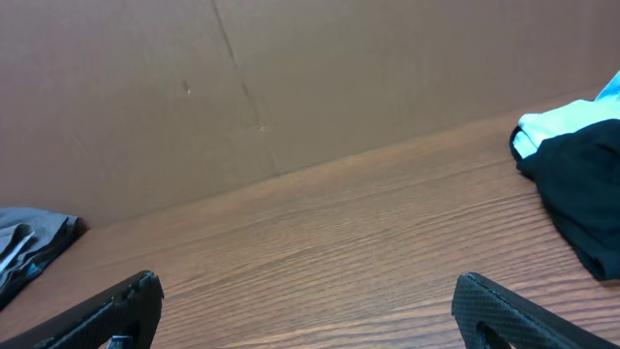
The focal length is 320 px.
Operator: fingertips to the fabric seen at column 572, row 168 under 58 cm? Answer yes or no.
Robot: Yes.
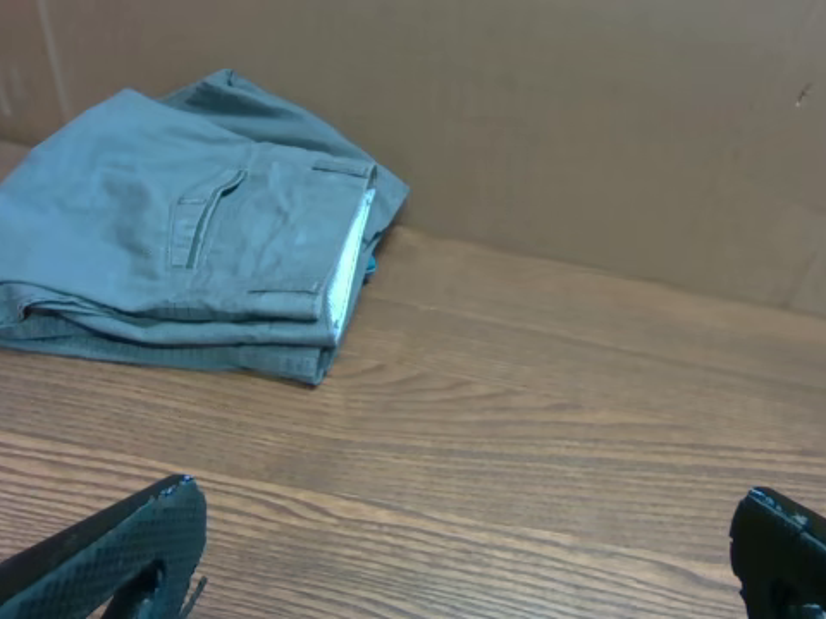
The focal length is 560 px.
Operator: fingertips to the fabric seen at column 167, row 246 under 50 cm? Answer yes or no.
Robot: Yes.
